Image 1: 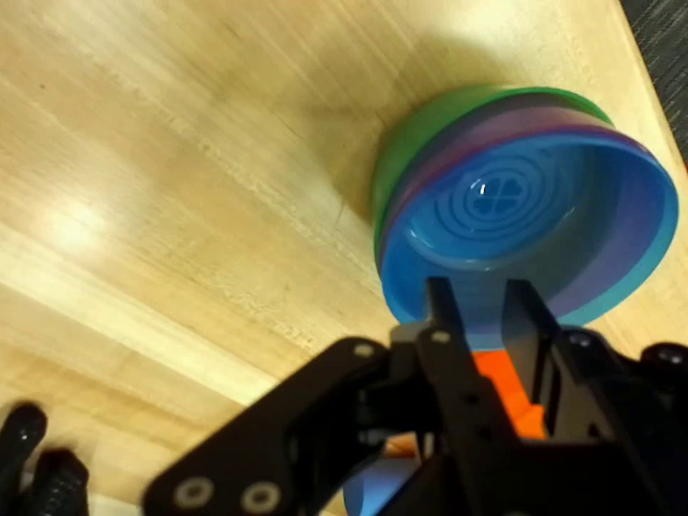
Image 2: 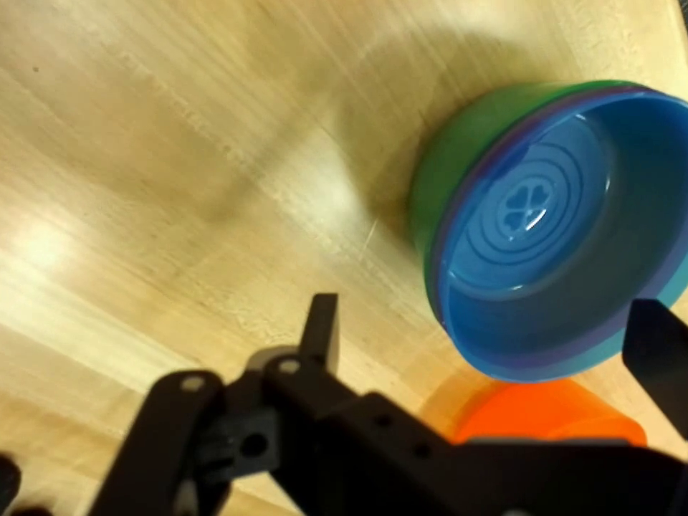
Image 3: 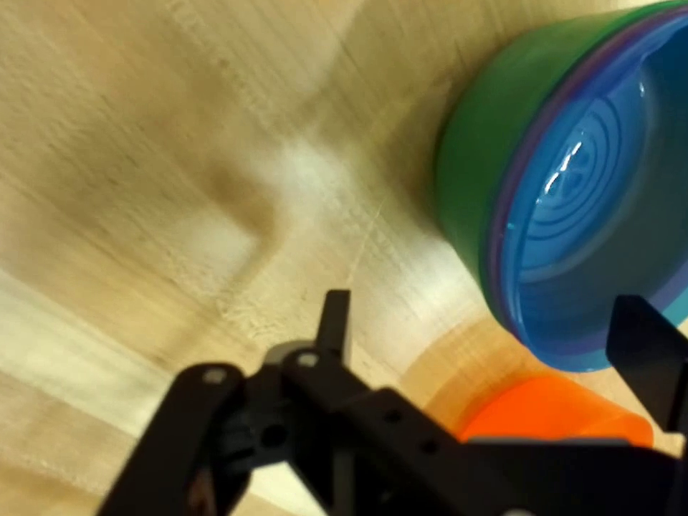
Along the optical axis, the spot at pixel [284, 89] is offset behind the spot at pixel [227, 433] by 5.8 centimetres.
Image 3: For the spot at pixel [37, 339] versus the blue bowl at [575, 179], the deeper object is the blue bowl at [575, 179].
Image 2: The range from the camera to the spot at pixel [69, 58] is 17.1 centimetres.
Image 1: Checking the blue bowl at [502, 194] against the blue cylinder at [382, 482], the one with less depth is the blue bowl.
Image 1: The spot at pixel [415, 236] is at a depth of 25.7 centimetres.
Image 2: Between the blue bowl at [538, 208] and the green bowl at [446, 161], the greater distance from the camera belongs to the blue bowl.
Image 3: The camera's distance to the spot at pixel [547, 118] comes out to 13.0 centimetres.
